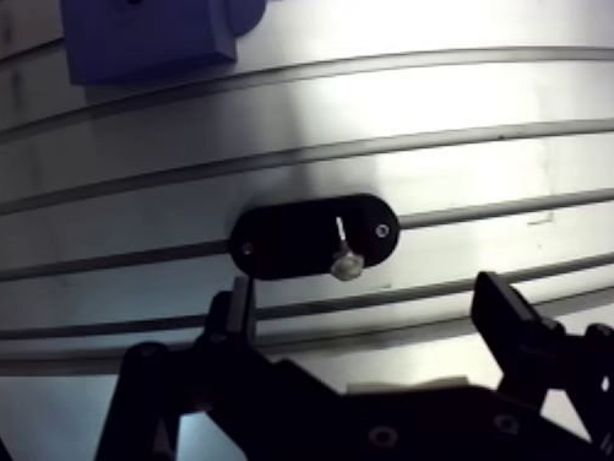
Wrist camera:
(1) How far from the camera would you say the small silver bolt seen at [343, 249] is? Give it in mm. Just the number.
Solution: 251
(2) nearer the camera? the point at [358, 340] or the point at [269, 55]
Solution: point at [269, 55]
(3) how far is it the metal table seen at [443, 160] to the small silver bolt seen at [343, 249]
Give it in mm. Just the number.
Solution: 90
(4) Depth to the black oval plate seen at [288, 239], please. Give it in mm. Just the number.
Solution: 282
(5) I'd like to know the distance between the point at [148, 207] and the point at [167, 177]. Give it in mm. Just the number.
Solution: 23
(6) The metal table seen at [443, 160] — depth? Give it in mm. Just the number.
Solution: 282
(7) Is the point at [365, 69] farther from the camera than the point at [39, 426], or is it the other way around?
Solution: point at [39, 426]
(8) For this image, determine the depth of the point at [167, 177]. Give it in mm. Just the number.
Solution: 287
